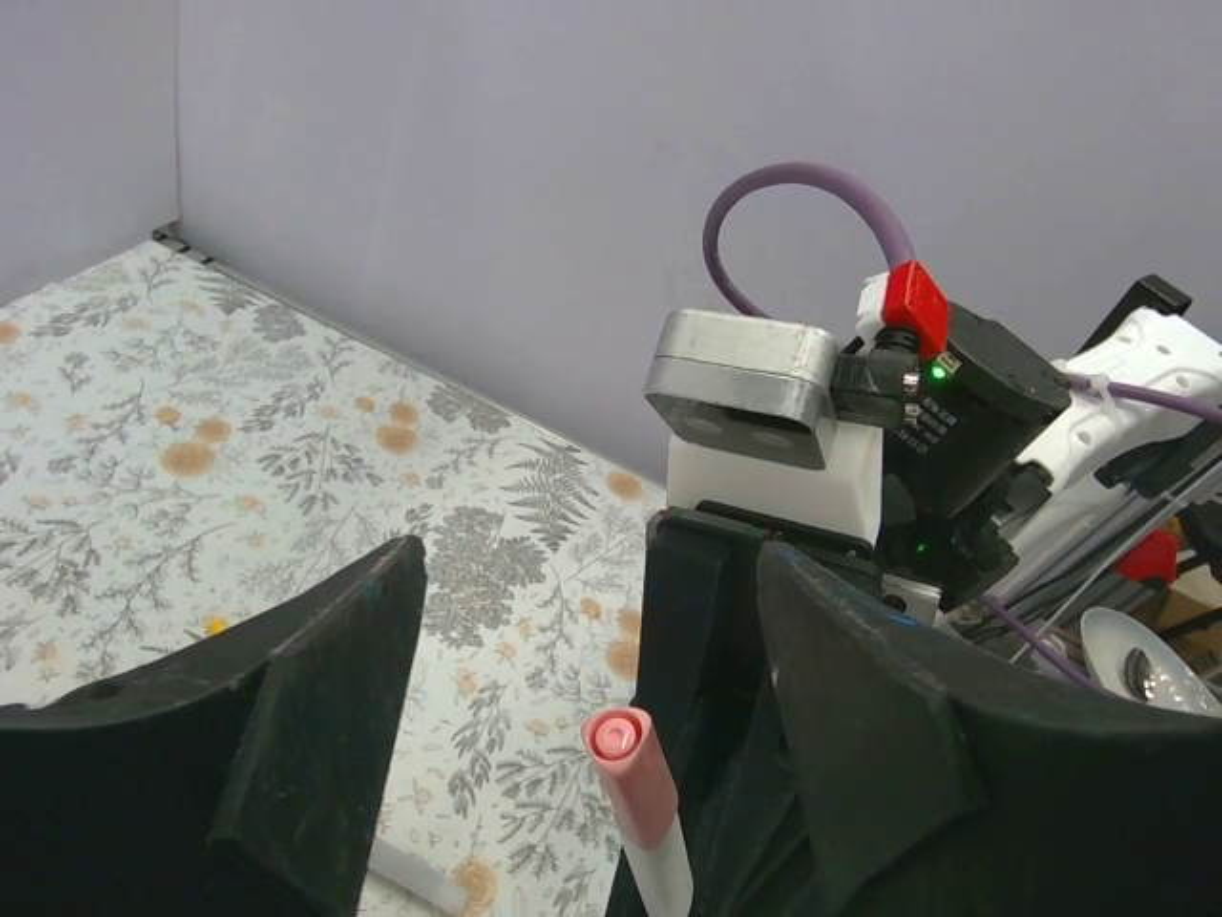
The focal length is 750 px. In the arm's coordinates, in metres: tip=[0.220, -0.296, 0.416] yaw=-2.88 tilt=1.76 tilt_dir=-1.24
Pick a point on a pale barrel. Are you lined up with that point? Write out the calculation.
Pale barrel: at (411, 875)
Spot straight below the gripper: below the image
Offset right in the image ≈ 0.022 m
Offset up in the image ≈ 0.094 m
Image right, in the arm's axes = (cos(yaw), sin(yaw)) = (cos(-2.88), sin(-2.88)) = (-0.966, -0.259)
Image up, in the arm's axes = (-sin(yaw), cos(yaw)) = (0.259, -0.966)
Move = offset right × image right + offset up × image up = 0.022 × (-0.966, -0.259) + 0.094 × (0.259, -0.966) = (0.003, -0.097) m
Goal = tip + move = (0.220, -0.296) + (0.003, -0.097) = (0.223, -0.393) m
Length of the move = √(0.003² + (-0.097)²) = 0.097 m
Lined up (within 0.02 m)? 0.097 ≥ 0.02, so no
